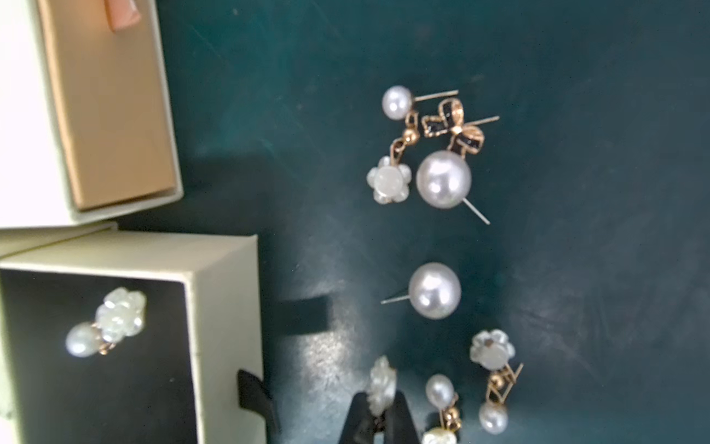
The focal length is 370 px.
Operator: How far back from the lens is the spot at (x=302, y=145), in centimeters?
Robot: 10.7 centimeters
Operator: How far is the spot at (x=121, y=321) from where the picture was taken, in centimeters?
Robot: 9.4 centimeters
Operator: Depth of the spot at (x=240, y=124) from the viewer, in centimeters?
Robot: 11.0 centimeters
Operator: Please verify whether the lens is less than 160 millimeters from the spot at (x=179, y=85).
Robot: Yes
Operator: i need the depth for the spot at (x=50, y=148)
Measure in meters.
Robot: 0.080 meters
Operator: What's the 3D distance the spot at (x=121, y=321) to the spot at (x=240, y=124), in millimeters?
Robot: 58 millimeters
